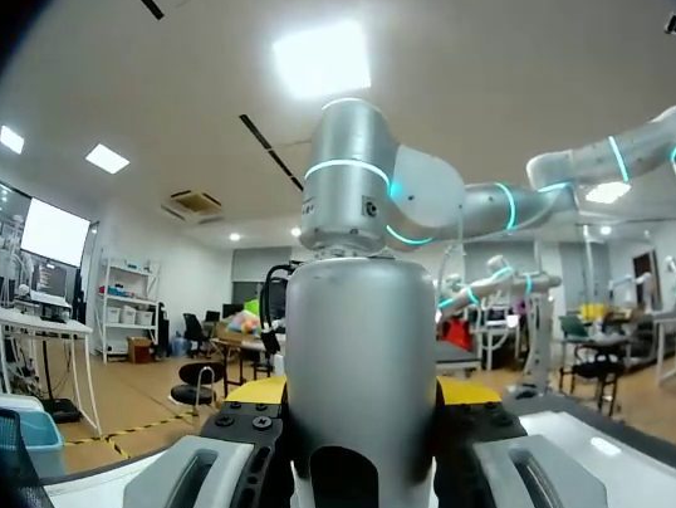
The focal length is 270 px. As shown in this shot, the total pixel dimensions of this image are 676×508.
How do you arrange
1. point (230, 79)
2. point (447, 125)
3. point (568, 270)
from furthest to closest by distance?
1. point (568, 270)
2. point (447, 125)
3. point (230, 79)

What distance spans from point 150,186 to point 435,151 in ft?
12.74

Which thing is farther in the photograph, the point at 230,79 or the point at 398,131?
the point at 398,131

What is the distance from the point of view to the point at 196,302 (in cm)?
505.7

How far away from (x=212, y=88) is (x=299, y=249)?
13.438 ft

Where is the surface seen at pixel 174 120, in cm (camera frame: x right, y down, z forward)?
(-164.0, -130.5, 200.2)

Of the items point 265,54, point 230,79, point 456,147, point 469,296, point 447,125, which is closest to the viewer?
point 469,296

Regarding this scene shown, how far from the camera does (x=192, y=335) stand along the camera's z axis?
14.966 feet

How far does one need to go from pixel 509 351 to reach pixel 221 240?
6.07 metres

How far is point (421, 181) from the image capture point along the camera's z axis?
12.20 inches

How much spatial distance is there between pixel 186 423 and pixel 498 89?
12.192 ft

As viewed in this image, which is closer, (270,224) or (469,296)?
(469,296)

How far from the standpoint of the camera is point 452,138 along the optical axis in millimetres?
2281

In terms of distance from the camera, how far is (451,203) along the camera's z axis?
12.69 inches

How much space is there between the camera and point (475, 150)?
2.38m

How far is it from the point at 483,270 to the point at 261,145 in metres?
4.48

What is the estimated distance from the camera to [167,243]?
4487mm

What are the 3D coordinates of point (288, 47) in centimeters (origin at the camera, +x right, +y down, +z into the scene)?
(-37.6, -137.5, 136.0)

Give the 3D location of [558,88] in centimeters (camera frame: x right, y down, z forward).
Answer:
(172.6, -140.5, 127.7)

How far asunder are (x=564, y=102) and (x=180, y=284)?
6.42 meters

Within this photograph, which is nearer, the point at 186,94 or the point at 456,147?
the point at 186,94

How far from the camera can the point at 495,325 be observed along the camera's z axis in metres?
4.04

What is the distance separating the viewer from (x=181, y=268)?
15.656ft
